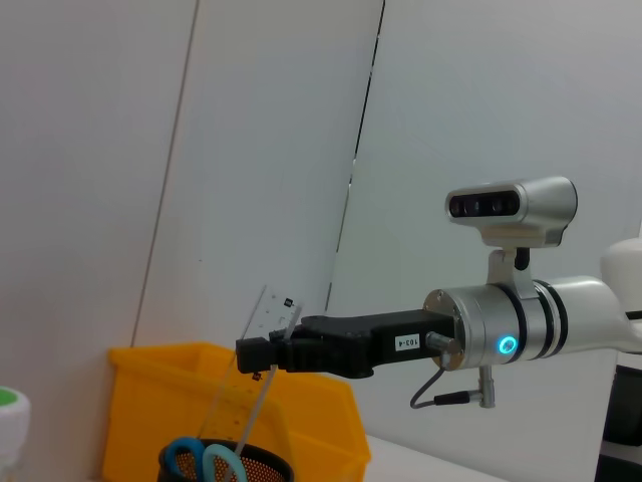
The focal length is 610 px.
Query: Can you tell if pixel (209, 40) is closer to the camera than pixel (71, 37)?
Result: No.
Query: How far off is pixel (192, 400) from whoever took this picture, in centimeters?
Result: Approx. 51.0 centimeters.
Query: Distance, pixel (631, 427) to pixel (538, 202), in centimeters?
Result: Approx. 238.2 centimeters.
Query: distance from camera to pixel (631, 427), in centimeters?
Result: Approx. 239.6 centimeters.
